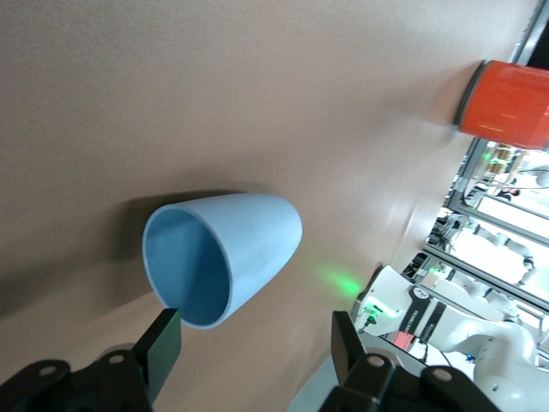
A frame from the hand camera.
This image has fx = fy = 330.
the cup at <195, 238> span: 10.3 centimetres.
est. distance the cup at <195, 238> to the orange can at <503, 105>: 81.3 centimetres.
